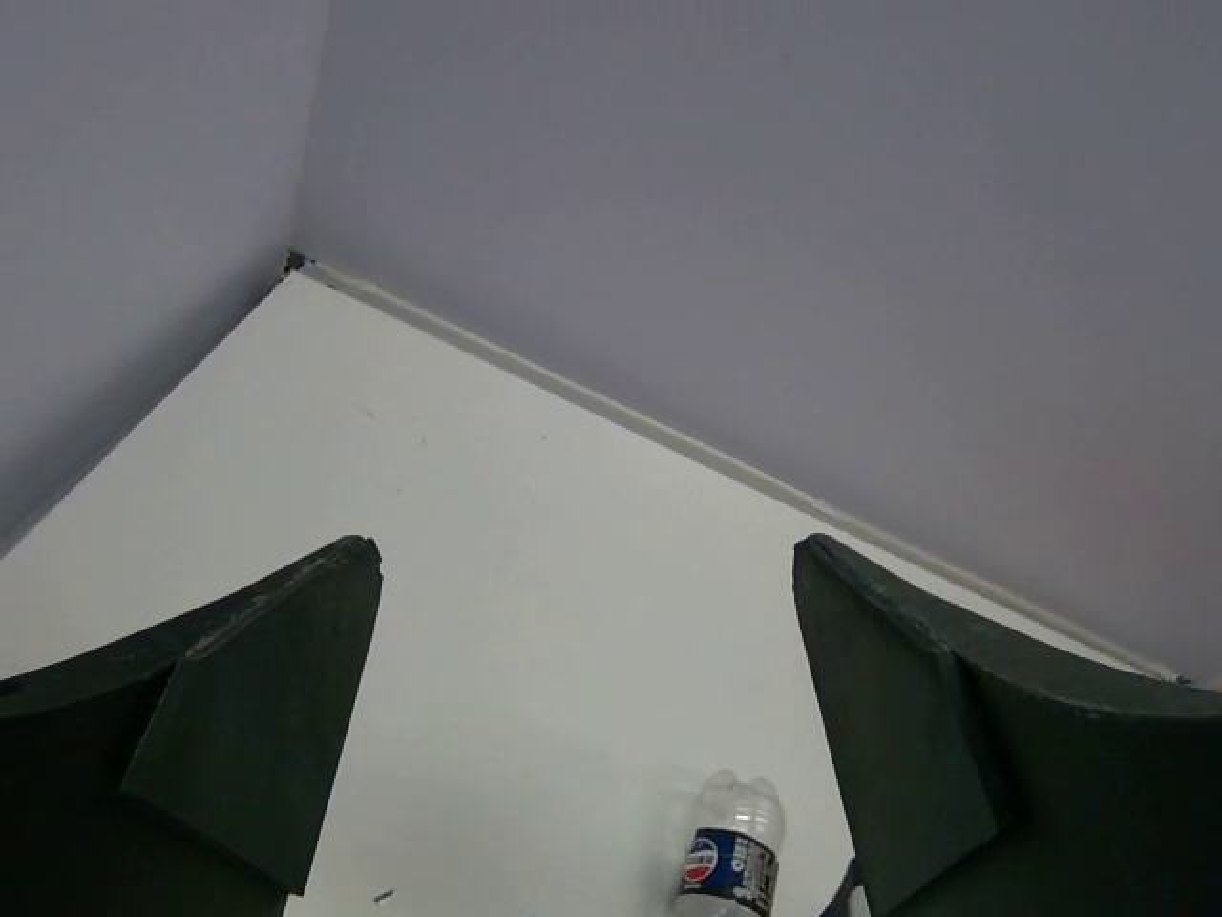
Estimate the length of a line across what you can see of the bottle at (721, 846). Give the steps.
Actual size ~ 5.4 cm
Endpoints: (691, 840), (777, 858)
Size in the image = sqrt((777 - 691)**2 + (858 - 840)**2) = 88 px
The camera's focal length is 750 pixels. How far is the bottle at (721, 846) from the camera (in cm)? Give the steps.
Distance from the camera = focal length * actual size / size in the image = 750 * 5.4 / 88 = 46.0 cm
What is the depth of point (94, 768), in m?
0.07
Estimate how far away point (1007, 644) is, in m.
0.09
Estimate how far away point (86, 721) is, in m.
0.07
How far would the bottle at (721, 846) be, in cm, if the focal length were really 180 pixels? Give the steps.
Distance from the camera = focal length * actual size / size in the image = 180 * 5.4 / 88 = 11.0 cm
